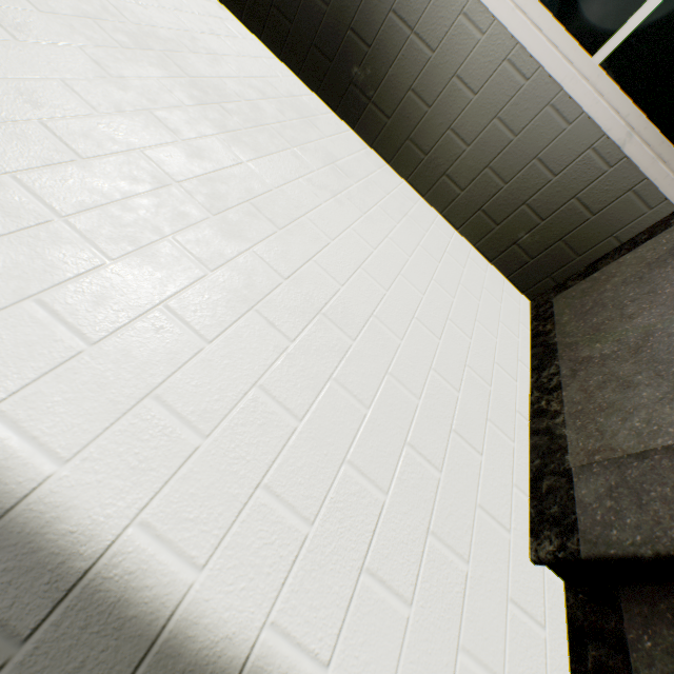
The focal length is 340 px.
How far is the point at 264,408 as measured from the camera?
92 cm

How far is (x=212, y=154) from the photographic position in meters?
1.36

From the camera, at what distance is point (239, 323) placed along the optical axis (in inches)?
39.9

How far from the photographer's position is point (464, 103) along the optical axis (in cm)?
198

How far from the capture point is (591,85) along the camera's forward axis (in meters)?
1.79

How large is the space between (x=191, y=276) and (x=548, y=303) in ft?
7.25

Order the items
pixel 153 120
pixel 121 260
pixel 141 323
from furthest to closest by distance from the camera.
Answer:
1. pixel 153 120
2. pixel 121 260
3. pixel 141 323

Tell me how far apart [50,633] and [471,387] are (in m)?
1.45

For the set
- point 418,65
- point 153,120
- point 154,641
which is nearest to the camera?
point 154,641

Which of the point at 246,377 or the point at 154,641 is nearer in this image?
the point at 154,641

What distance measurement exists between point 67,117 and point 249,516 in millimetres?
1313

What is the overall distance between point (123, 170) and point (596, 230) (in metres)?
2.48

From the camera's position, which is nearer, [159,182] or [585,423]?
[159,182]

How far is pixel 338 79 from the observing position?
85.9 inches

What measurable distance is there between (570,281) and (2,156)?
2751 mm

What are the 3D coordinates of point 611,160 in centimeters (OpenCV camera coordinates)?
(151, -97, 186)

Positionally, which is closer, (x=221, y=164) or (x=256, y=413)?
(x=256, y=413)

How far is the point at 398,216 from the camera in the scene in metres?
2.01

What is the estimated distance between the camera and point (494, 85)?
189 centimetres

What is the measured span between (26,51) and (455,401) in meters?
1.96

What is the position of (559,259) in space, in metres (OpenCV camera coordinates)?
(1.48, -0.51, 2.23)

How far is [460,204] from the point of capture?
7.54 feet

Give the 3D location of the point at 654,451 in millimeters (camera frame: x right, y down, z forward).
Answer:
(1014, 365, 1076)
